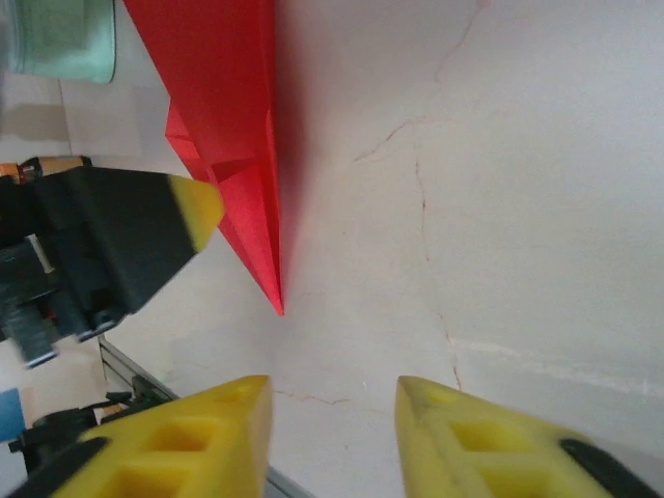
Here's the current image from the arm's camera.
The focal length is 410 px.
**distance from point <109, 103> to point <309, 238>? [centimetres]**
37.7cm

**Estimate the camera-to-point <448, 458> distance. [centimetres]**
6.0cm

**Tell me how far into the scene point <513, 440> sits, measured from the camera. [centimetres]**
7.0cm

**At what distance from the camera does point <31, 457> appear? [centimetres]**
37.8cm

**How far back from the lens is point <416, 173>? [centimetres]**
17.4cm

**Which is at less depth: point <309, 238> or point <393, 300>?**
point <393, 300>

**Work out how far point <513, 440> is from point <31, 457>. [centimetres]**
46.6cm

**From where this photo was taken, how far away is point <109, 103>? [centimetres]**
47.0cm

